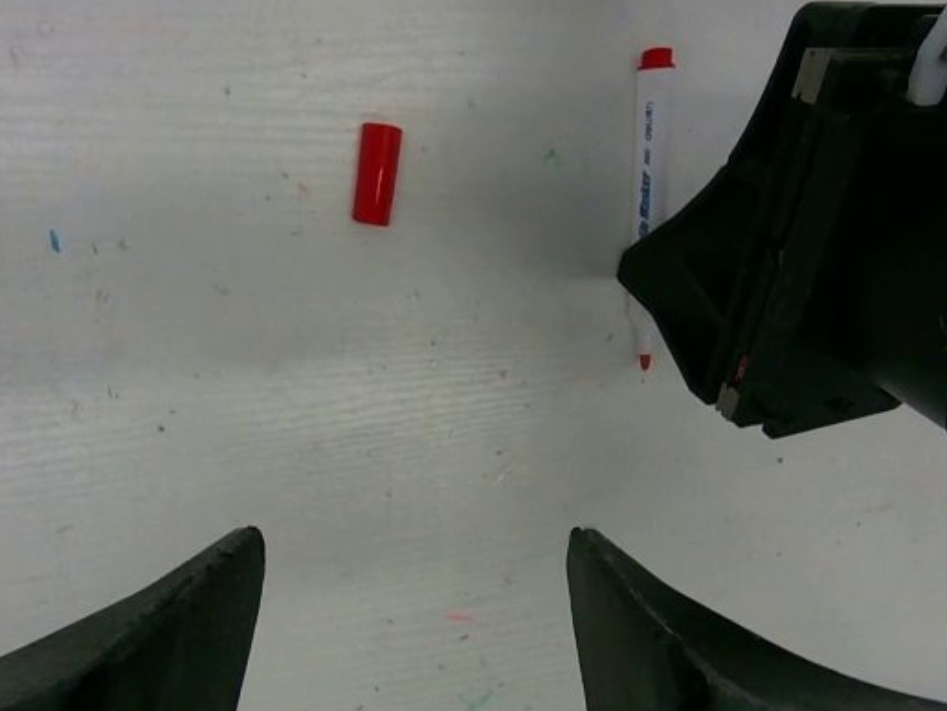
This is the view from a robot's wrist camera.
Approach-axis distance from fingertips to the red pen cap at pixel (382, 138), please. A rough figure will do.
13 cm
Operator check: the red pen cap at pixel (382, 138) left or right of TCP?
left
